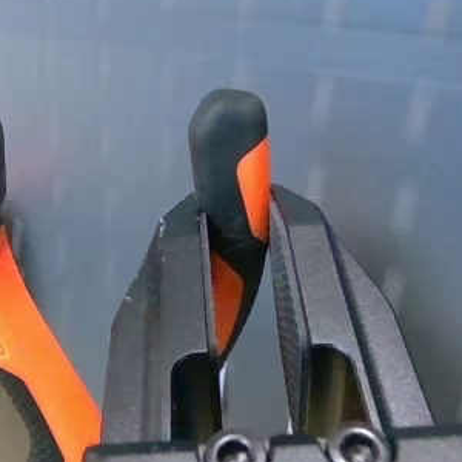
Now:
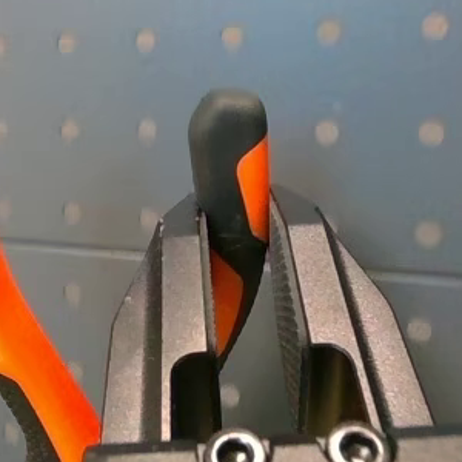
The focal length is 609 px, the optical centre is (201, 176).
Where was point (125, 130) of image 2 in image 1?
out of view
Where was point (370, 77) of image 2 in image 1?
out of view
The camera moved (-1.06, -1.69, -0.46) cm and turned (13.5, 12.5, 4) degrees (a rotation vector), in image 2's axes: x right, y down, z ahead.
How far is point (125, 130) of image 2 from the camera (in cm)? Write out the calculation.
Same point in image 1: out of view, so can't triangulate
Depth ≈ 16.6 cm
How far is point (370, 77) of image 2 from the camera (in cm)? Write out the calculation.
Same point in image 1: out of view, so can't triangulate
Depth ≈ 14.3 cm
